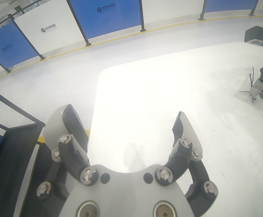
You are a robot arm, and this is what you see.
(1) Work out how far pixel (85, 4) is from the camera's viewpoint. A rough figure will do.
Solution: 76 in
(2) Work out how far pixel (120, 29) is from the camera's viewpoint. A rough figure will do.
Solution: 95 in
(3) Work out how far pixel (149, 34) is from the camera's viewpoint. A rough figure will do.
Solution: 90 in
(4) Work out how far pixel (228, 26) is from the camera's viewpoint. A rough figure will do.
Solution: 76 in
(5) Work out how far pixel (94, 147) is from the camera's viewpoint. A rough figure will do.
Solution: 10 in
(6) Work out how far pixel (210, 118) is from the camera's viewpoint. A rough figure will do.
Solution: 10 in
